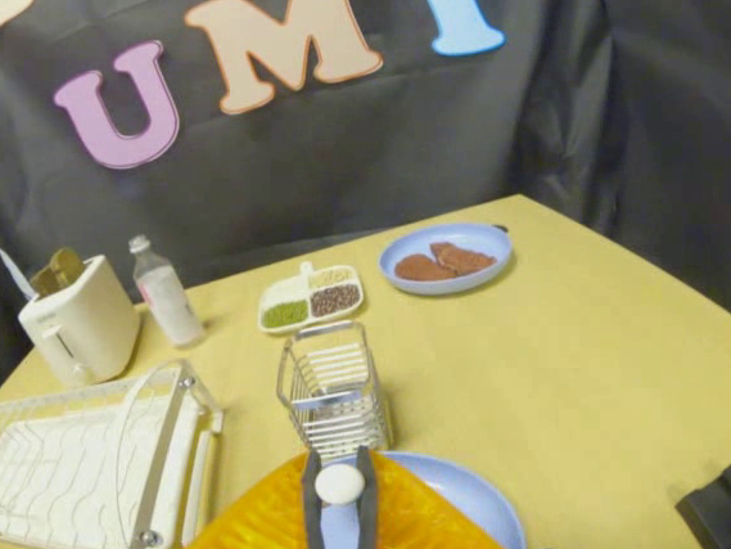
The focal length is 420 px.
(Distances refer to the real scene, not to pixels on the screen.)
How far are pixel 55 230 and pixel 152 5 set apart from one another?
67.9cm

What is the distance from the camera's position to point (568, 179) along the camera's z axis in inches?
35.15

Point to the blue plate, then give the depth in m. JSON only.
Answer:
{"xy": [468, 500], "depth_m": 0.262}

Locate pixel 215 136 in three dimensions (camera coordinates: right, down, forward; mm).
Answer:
(-320, -345, 826)

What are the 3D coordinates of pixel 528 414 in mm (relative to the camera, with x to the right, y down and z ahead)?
(152, 145, 347)

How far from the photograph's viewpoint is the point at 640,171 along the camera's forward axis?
0.840m

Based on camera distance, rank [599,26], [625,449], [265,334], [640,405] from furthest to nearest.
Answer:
[599,26]
[265,334]
[640,405]
[625,449]

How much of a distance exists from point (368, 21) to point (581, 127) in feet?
1.798

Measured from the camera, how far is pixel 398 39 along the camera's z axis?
76.7cm

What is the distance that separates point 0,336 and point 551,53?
1622 mm

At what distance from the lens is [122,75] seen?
28.63 inches

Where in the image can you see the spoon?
[341,484]

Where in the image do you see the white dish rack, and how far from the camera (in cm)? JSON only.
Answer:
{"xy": [63, 462], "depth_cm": 37.9}

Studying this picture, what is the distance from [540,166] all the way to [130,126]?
3.071ft

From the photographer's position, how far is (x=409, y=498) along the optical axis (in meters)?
0.101

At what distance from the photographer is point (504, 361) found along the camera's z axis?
42.1 cm

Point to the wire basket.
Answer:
(333, 397)

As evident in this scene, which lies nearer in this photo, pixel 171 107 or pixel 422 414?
pixel 422 414

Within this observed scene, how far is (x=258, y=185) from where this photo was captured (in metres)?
0.886

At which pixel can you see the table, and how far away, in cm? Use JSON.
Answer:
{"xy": [604, 391], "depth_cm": 33.9}

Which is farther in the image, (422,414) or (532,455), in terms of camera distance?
(422,414)

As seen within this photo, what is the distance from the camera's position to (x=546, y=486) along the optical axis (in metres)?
0.269
